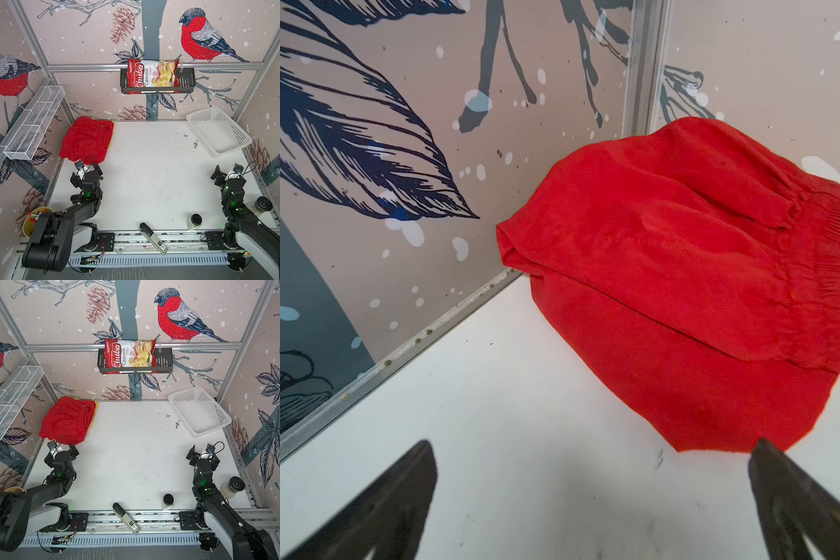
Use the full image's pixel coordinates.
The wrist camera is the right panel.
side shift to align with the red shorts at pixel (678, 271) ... right by 0.059m
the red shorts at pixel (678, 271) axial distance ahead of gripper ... 0.121m
